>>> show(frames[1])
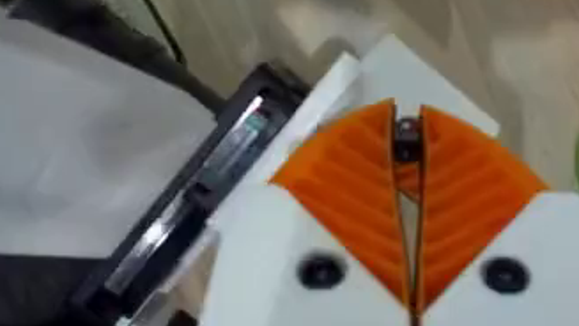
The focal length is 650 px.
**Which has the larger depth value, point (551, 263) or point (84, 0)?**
Point (84, 0), it's more distant.

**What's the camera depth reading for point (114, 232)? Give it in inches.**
Roughly 8.3 inches.

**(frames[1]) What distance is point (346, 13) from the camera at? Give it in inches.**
It's roughly 15.0 inches from the lens.

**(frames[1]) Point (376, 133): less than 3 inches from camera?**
No

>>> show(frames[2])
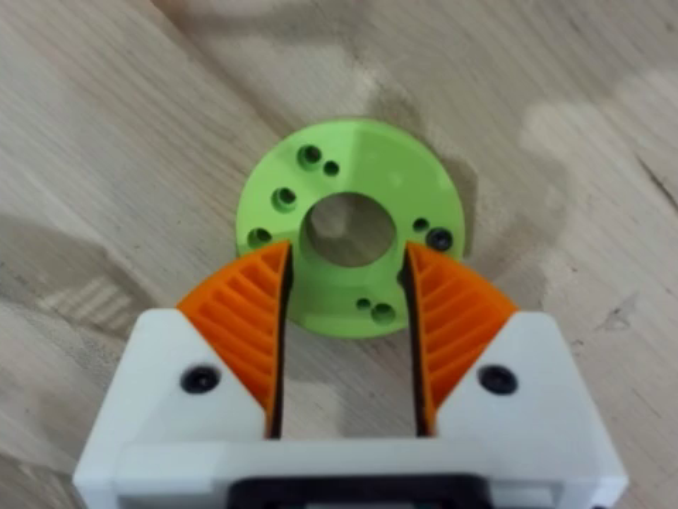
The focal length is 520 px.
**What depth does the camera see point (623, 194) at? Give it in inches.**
Point (623, 194) sits about 8.0 inches away.

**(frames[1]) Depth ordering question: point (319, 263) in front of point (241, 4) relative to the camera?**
Yes

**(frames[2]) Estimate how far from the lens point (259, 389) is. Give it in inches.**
Roughly 5.6 inches from the viewpoint.

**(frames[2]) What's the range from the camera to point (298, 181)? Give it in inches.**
The camera is 7.4 inches from point (298, 181).

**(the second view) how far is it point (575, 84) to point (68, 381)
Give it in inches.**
Just about 10.4 inches.

